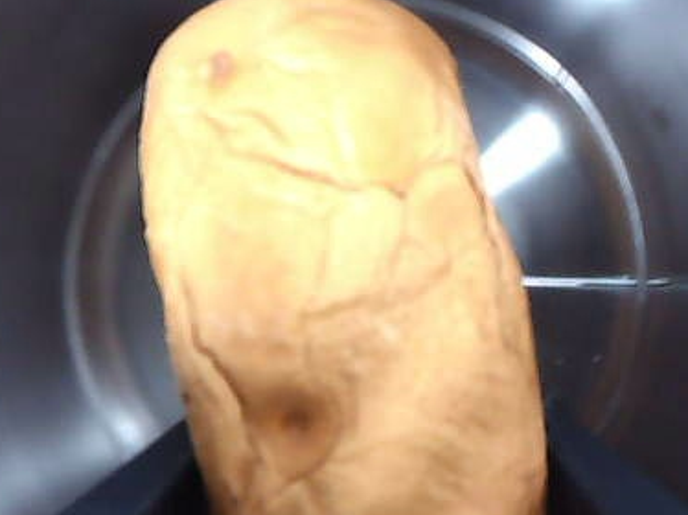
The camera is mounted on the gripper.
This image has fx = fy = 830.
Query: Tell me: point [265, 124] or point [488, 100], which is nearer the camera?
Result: Point [265, 124]
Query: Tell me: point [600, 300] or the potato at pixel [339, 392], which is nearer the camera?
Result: The potato at pixel [339, 392]
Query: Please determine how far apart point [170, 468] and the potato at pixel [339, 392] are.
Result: 2.7 centimeters
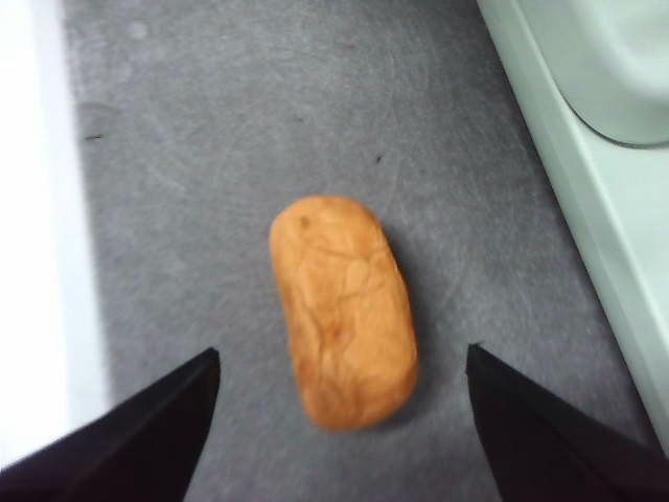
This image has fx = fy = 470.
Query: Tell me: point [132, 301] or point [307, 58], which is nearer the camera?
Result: Point [132, 301]
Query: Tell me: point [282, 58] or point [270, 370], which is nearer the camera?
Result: Point [270, 370]
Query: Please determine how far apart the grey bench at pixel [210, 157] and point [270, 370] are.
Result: 11.0 centimeters
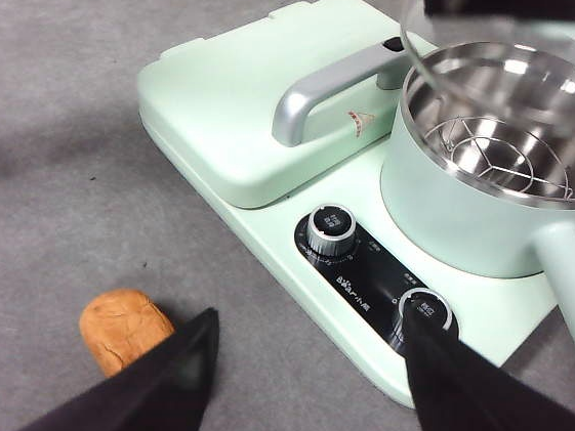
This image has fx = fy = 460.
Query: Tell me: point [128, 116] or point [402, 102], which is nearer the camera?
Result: Point [402, 102]
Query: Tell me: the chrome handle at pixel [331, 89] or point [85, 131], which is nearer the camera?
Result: The chrome handle at pixel [331, 89]
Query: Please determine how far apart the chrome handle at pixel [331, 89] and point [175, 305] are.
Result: 20.1 centimeters
